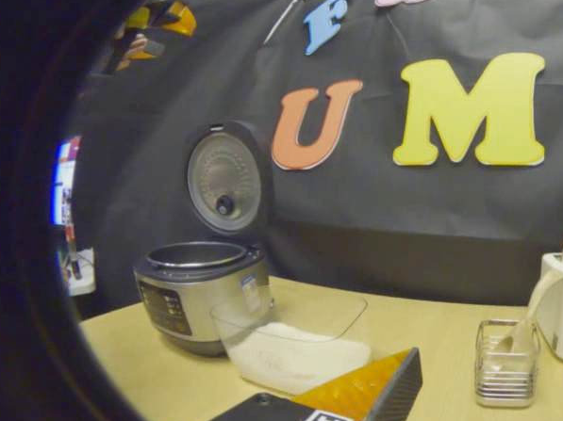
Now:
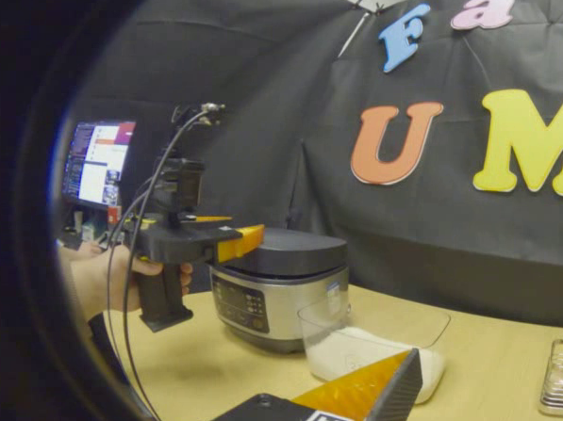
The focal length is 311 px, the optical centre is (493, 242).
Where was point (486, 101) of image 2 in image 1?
[405, 73]
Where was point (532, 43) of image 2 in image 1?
[455, 14]
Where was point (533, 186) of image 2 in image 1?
[455, 156]
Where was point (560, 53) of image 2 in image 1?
[484, 22]
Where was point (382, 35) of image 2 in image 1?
[307, 19]
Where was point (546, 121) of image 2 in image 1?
[467, 89]
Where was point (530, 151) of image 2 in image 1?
[451, 120]
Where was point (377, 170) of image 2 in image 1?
[297, 154]
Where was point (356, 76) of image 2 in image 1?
[279, 62]
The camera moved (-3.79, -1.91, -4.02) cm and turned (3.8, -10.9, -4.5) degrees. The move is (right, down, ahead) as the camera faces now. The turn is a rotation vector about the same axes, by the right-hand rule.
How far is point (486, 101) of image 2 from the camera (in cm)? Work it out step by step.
Same point in image 1: (405, 73)
Lens distortion: too large to triangulate
Depth ≈ 74.8 cm
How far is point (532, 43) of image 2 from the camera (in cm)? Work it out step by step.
Same point in image 1: (455, 14)
Lens distortion: too large to triangulate
Depth ≈ 71.5 cm
